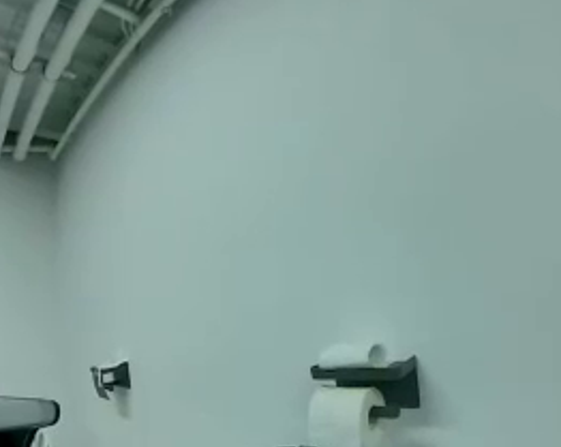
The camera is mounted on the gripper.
Quick one: depth of the surface at <153, 7>? Reply in plain English.
The camera is 1285 mm from the surface at <153, 7>.

Please tell me whether the surface at <547, 274> or the surface at <116, 155> is farther from the camera. Reply in plain English.
The surface at <116, 155> is further.

The surface at <208, 50> — depth? Reply in plain English.
1090 mm from the camera.

depth of the surface at <86, 319>
Reply in plain English.
Around 1434 mm.

what's the real distance the surface at <360, 409> to the surface at <208, 50>
Reply in plain English.
Close to 1170 mm.

Of the two, the surface at <360, 409> and the surface at <375, 142>, which one is farther back? Reply in plain English.
It's the surface at <375, 142>.

what's the real distance the surface at <116, 155> to the surface at <547, 274>
Reply in plain English.
Roughly 1594 mm in a straight line.

